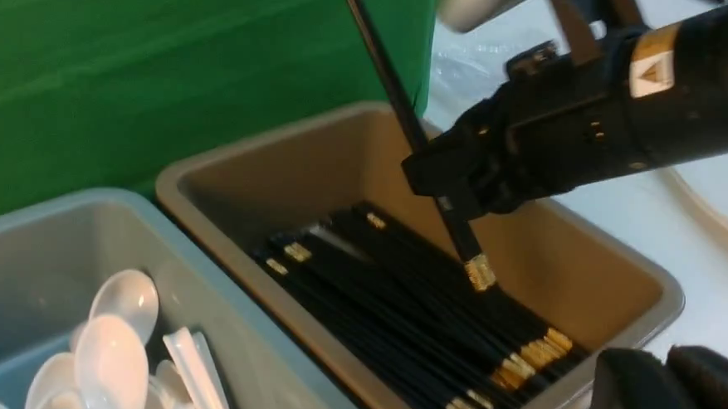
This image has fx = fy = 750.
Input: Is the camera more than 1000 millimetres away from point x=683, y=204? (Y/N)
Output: N
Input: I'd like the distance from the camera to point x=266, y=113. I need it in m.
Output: 0.572 metres
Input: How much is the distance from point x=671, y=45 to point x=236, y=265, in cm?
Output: 26.9 centimetres
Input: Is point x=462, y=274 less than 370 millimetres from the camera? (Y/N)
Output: N
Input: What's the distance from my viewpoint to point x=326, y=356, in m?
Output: 0.406 metres
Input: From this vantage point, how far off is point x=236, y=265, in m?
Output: 0.457 metres
